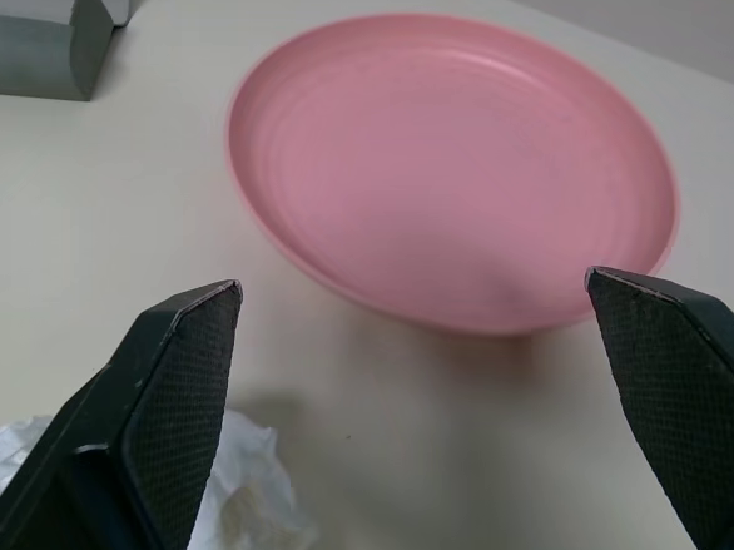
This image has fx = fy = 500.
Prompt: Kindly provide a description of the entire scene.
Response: A round pink plate with nothing on it rests on a pale, plain surface, with two black gripper fingers with textured inner faces extending into view from the lower left and the right. A crumpled white material, resembling tissue or thin plastic, lies partly behind the left finger. Part of a grey object is visible in the upper left corner.

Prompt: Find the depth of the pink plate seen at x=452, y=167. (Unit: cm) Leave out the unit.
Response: 23.5

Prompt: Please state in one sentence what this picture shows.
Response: The picture shows an empty pink plate on a pale surface, viewed between the two dark, textured fingers of a gripper.

